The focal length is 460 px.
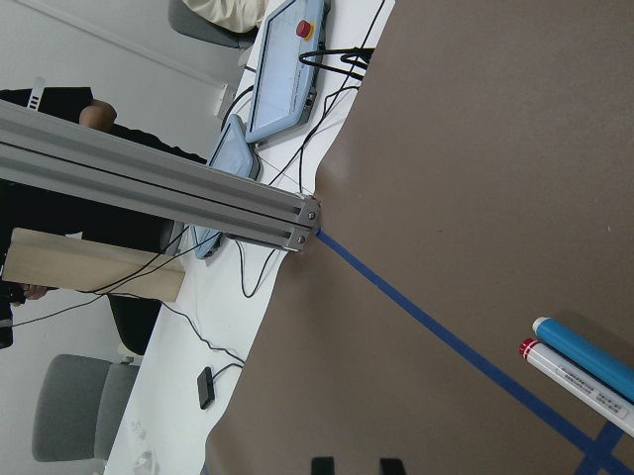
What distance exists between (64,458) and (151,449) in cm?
121.2

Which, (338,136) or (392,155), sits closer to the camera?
(392,155)

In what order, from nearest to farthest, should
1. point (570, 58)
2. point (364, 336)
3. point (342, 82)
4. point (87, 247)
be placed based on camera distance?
point (570, 58) → point (364, 336) → point (342, 82) → point (87, 247)

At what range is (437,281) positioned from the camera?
15.70 inches

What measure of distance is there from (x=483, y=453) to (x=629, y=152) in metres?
0.230

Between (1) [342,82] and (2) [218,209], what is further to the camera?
(1) [342,82]

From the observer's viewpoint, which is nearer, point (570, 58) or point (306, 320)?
point (570, 58)

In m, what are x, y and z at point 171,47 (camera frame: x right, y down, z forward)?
(-0.718, -0.934, 2.255)

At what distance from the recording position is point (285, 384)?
21.65 inches

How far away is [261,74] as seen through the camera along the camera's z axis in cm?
100.9

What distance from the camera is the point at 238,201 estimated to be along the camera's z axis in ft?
1.680

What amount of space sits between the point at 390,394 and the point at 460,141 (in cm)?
23.8

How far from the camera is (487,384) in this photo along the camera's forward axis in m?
0.340

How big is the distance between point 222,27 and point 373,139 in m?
1.328

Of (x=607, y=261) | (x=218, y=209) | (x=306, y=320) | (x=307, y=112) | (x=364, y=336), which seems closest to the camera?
(x=607, y=261)

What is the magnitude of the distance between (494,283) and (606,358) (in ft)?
0.315

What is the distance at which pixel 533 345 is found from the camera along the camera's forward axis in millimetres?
306

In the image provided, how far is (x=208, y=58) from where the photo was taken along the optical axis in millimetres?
2363

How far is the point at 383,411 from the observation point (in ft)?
1.368

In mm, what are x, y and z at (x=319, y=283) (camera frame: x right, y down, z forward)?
(3, 56, 538)

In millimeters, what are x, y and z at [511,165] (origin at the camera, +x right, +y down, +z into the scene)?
(154, -56, 363)

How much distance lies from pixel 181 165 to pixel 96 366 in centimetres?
203.5

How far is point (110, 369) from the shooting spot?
2.152m
